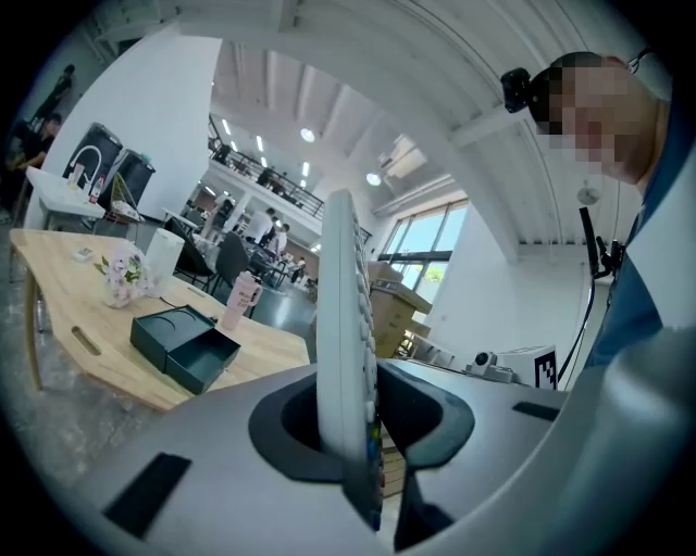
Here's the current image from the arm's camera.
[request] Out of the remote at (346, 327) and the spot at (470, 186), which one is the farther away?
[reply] The spot at (470, 186).
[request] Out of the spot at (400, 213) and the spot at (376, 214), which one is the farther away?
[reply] The spot at (376, 214).
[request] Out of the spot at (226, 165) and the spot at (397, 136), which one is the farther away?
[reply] The spot at (226, 165).
